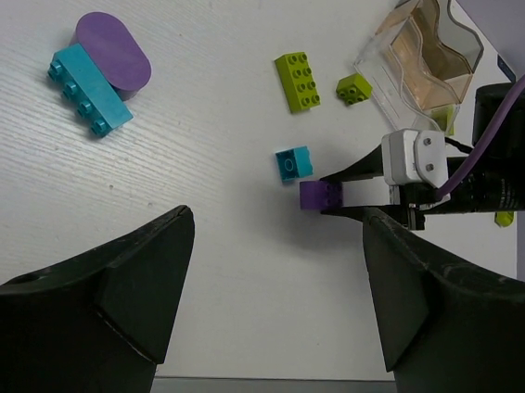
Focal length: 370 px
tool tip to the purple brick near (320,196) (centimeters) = 25.3
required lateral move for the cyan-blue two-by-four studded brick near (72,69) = left
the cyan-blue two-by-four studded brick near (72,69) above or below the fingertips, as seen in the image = above
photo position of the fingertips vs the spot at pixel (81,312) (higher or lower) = higher
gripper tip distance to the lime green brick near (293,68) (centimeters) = 28.8
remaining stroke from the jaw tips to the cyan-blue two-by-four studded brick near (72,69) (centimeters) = 13.7
